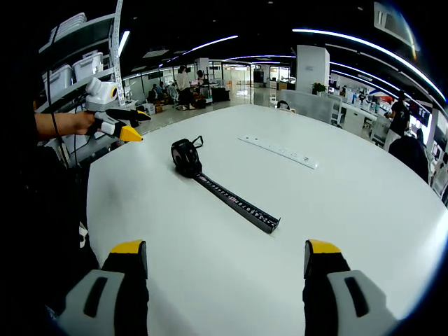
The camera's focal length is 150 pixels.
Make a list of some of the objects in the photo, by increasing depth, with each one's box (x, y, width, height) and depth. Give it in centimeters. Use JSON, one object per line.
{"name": "black tape measure", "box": [172, 136, 108, 98], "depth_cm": 34.0}
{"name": "white ruler", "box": [238, 136, 80, 33], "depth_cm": 40.8}
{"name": "gray office chair", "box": [321, 92, 21, 33], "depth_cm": 204.6}
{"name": "green potted plant", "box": [312, 82, 14, 12], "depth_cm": 244.5}

